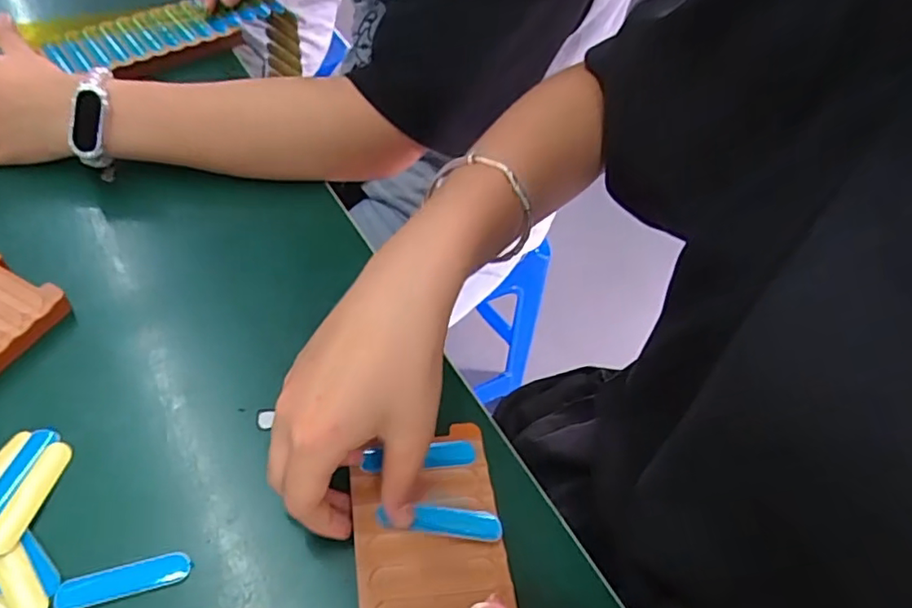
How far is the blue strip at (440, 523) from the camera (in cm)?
30.0
